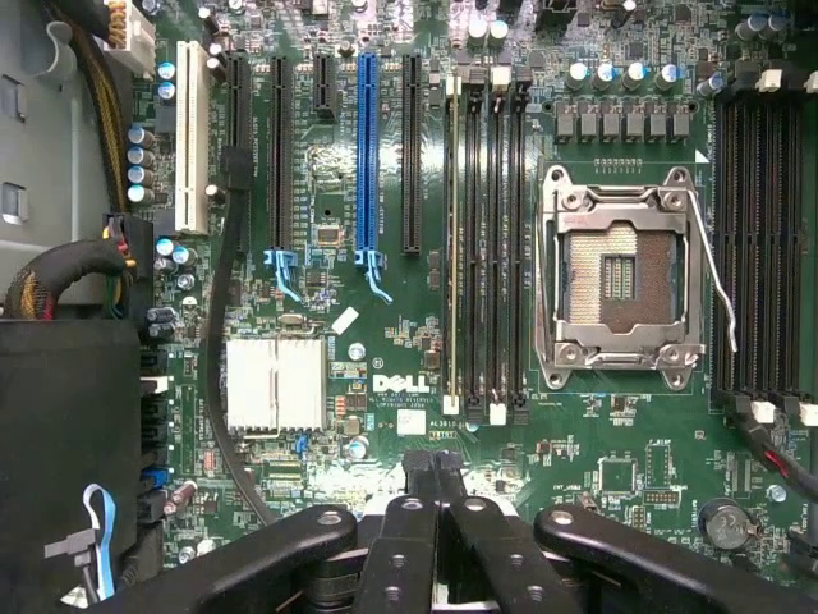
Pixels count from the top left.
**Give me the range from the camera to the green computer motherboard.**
About 226 millimetres

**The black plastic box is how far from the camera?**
About 176 millimetres

